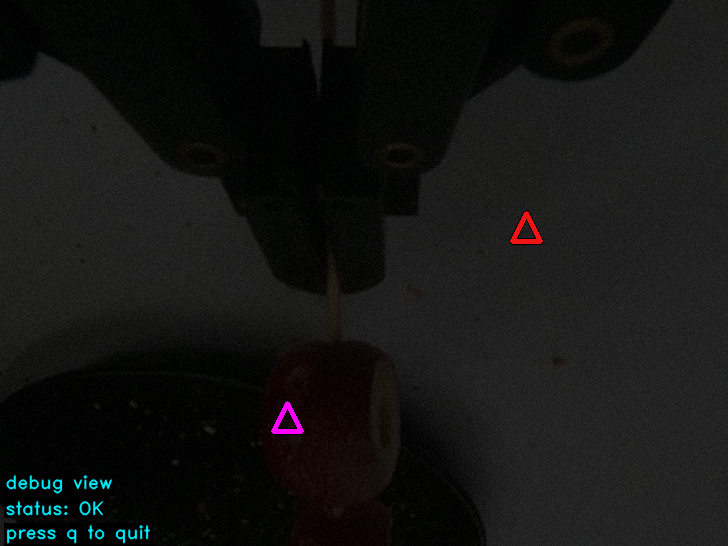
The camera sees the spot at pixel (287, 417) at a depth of 0.081 m.
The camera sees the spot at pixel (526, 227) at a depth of 0.152 m.
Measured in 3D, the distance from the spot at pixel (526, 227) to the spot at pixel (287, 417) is 0.096 m.
